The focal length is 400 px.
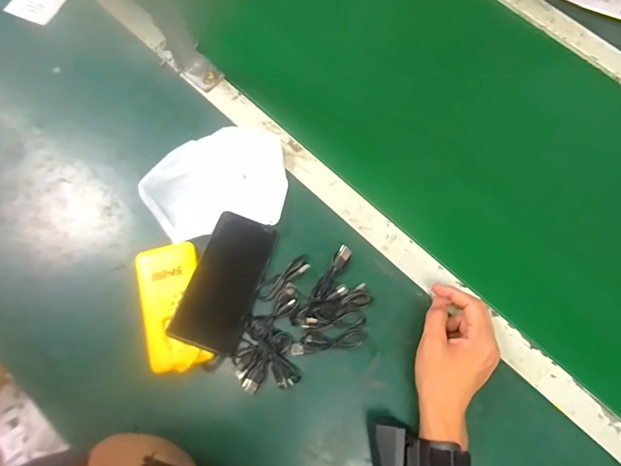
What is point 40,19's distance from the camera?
58.7 cm

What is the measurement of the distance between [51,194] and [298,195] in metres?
0.308

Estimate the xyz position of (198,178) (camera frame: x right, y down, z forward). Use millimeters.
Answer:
(-137, -66, 492)

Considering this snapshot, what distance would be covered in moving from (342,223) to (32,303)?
0.373m

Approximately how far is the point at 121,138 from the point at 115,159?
32mm

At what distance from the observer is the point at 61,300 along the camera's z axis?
0.470 metres

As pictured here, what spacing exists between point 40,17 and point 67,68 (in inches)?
4.42

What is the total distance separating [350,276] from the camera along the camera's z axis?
19.10 inches

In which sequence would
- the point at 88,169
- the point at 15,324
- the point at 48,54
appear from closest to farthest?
1. the point at 15,324
2. the point at 88,169
3. the point at 48,54

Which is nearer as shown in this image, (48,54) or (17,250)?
(17,250)

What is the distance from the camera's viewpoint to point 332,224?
0.503 m

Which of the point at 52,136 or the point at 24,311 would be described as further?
the point at 52,136

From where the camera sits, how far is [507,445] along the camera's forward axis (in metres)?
0.421

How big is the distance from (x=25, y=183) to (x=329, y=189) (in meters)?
0.381

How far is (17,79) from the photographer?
1.779 ft

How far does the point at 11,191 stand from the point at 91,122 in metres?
0.128

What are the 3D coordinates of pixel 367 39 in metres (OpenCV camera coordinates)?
(0.115, -0.394, 0.818)

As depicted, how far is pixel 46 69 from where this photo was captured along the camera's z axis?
550mm

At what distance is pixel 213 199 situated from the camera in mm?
494

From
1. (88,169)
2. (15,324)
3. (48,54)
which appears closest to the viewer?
(15,324)

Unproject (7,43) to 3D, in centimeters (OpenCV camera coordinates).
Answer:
(-43.3, -27.0, 57.4)

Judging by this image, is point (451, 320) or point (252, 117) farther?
point (252, 117)

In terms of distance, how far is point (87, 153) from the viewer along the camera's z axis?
20.26 inches
